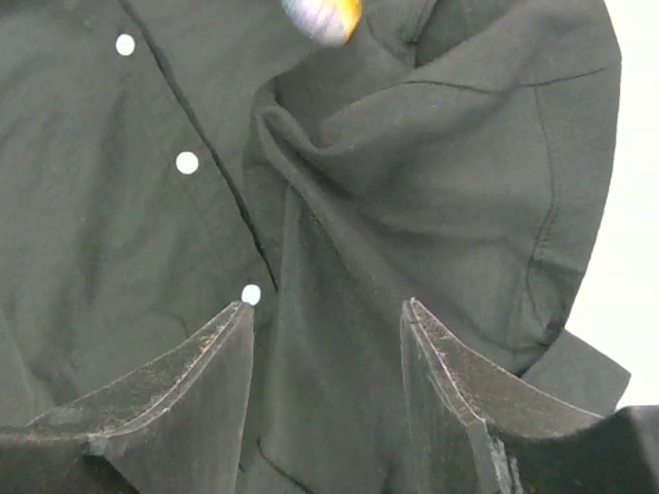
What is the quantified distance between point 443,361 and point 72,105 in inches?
12.40

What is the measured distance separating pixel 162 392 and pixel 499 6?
22.1 centimetres

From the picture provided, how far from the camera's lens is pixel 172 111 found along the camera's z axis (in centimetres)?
32.0

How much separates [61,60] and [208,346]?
0.302m

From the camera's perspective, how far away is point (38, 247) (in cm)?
32.5

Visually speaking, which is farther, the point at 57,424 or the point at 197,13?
the point at 197,13

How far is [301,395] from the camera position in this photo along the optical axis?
0.641 feet

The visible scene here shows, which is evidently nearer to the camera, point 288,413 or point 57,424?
point 57,424

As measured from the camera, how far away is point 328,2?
7.78 inches

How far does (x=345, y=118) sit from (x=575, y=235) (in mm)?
109

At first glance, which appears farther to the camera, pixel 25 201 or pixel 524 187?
pixel 25 201

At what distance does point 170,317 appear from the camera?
12.15 inches

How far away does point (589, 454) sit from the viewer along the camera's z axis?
0.041m

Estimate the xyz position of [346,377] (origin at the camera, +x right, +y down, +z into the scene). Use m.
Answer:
(0.006, 0.047, 0.197)

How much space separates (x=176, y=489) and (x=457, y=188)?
5.99 inches

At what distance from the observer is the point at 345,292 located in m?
0.197

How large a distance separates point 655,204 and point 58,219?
0.331 metres

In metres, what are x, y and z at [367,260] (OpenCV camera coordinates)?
(0.014, 0.005, 0.193)

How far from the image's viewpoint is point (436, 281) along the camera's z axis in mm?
214

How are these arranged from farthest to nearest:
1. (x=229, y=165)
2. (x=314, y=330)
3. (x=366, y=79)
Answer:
1. (x=229, y=165)
2. (x=366, y=79)
3. (x=314, y=330)

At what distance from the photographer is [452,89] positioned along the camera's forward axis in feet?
0.607

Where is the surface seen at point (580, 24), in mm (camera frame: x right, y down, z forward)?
(96, -85, 202)

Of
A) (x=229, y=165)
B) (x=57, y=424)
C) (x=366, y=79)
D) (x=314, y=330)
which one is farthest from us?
(x=229, y=165)
